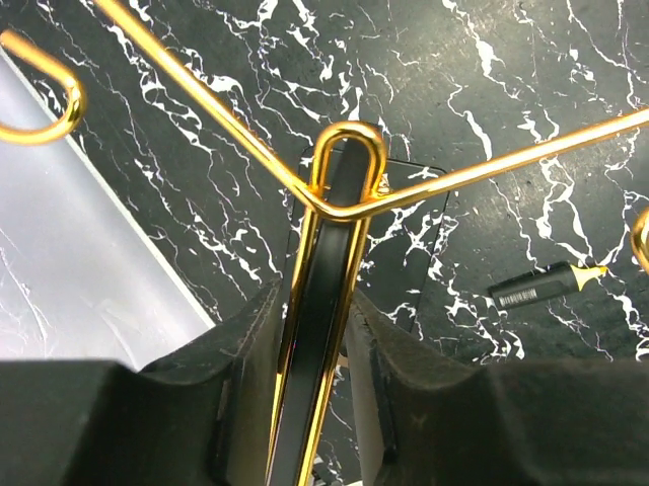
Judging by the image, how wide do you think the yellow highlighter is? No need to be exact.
~3 cm
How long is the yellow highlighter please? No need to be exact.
~11 cm
